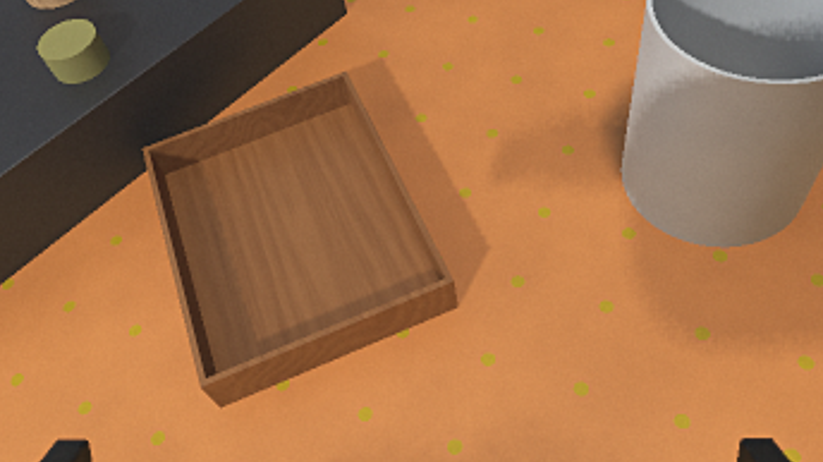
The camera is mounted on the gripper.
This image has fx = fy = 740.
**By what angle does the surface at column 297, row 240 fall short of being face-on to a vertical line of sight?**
Around 0°.

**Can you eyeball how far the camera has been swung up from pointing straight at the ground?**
Around 35°.

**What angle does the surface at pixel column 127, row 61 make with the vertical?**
Around 90°.

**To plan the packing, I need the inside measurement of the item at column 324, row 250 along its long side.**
Around 4.0 inches.

